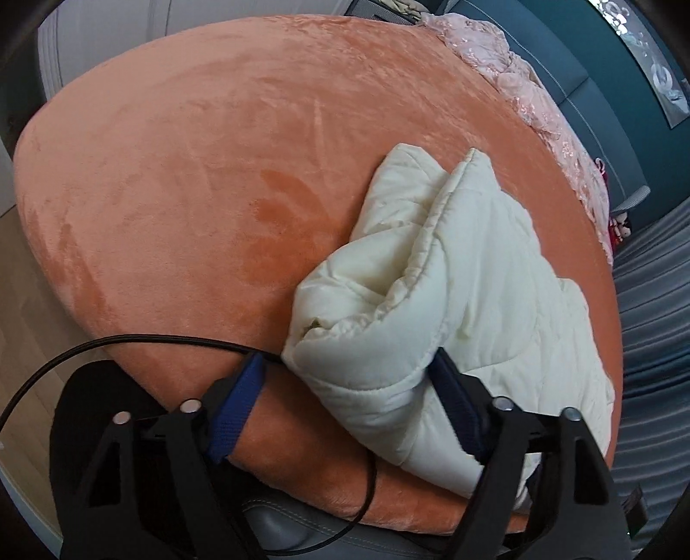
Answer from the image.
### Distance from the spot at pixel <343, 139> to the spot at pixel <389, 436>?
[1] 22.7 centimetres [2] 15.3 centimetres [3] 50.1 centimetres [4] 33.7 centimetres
1

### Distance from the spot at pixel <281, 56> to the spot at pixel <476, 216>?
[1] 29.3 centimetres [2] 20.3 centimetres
1

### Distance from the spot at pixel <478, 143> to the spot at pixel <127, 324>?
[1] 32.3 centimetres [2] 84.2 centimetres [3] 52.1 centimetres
3

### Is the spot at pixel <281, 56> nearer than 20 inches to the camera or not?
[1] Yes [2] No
1

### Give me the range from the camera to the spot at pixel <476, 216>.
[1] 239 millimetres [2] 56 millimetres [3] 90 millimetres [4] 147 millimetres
4

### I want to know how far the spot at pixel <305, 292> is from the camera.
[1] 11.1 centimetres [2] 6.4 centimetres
1

